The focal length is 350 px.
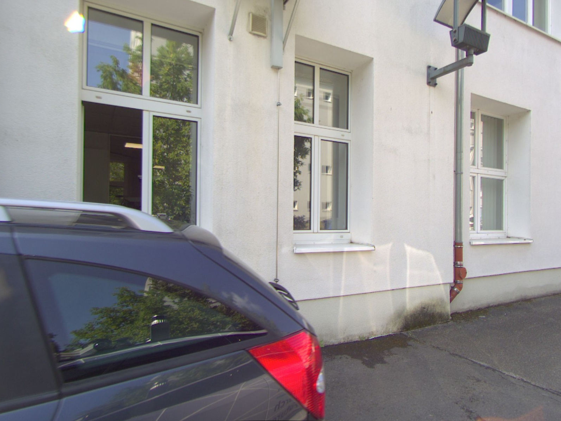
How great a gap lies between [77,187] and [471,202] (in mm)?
5291

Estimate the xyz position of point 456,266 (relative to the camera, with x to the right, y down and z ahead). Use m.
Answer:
(2.65, 0.80, 5.21)

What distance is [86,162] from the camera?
2.79 m

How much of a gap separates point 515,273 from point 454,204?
2381 mm

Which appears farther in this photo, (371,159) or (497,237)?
(497,237)

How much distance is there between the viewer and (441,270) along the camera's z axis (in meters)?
5.04

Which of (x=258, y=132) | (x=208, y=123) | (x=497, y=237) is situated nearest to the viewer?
(x=208, y=123)

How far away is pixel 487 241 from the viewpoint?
19.1ft

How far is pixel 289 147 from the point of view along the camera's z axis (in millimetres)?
3798

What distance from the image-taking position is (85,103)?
2.78 m

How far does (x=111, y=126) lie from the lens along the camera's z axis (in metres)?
2.84

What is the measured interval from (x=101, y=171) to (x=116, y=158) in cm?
21

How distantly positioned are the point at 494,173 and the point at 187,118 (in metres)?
5.84

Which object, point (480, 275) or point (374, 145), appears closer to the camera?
point (374, 145)

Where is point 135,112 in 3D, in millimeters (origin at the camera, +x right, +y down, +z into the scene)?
(-1278, -830, 3029)

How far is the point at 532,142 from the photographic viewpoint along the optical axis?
22.4 feet

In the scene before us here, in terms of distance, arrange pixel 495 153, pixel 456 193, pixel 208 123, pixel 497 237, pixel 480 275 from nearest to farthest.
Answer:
pixel 208 123, pixel 456 193, pixel 480 275, pixel 497 237, pixel 495 153

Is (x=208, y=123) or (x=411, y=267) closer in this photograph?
(x=208, y=123)

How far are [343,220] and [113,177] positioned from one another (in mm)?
2522

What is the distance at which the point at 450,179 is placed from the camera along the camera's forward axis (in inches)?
202

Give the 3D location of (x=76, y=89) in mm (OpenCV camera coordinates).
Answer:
(-1635, -930, 2758)

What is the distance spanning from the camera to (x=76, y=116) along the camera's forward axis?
274cm

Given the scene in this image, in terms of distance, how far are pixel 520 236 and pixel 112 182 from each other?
7.45m
